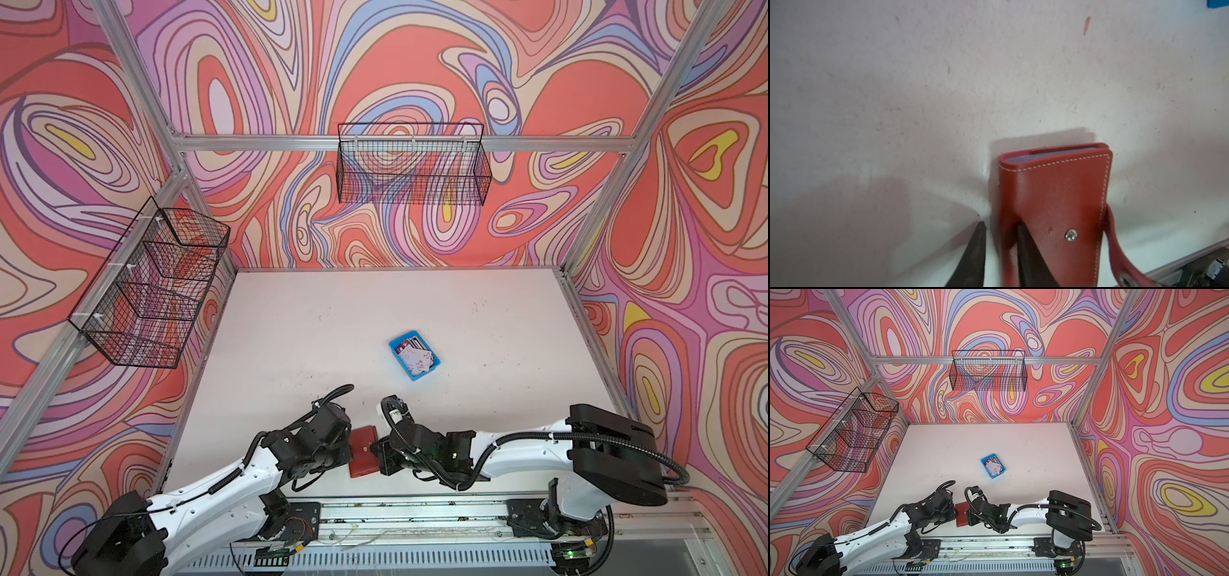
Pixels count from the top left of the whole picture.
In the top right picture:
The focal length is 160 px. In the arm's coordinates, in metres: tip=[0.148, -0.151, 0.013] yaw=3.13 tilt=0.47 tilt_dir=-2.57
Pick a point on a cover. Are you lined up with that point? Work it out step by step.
Cover: pixel (1055, 199)
Spot straight below the gripper: (999, 234)
Gap right in the image ≈ 0.032 m
Gap up in the image ≈ 0.018 m
Image right, in the arm's axes = (cos(yaw), sin(yaw)) = (cos(3.13), sin(3.13)) = (-1.000, 0.012)
Image up, in the arm's axes = (-sin(yaw), cos(yaw)) = (-0.012, -1.000)
Move = gap right · image right + gap up · image up = 0.032 · (-1.000, 0.012) + 0.018 · (-0.012, -1.000) = (-0.032, -0.018) m
Goal = tip + move = (0.148, -0.151) + (-0.032, -0.018) = (0.116, -0.169) m
Distance to move = √((-0.032)² + (-0.018)²) = 0.037 m
Lined up (within 0.02 m)? 0.037 ≥ 0.02, so no
